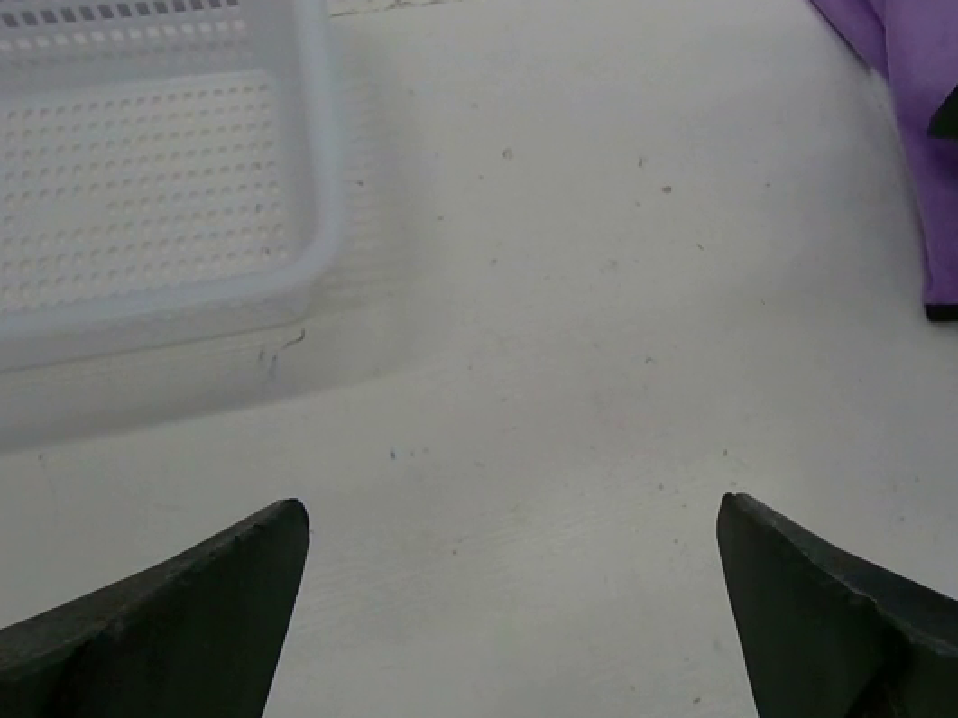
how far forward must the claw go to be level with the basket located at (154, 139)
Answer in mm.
approximately 337 mm
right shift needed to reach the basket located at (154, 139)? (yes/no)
no
